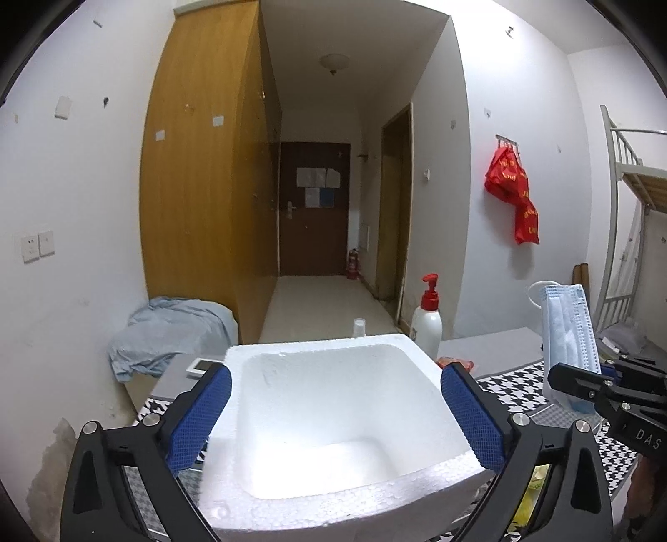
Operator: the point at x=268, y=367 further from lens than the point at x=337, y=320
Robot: Nope
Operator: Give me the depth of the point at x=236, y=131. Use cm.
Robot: 109.2 cm
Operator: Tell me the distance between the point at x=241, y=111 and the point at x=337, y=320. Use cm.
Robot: 194.0 cm
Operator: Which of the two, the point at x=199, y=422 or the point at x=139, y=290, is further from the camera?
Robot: The point at x=139, y=290
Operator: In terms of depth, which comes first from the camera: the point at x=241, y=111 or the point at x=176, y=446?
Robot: The point at x=176, y=446
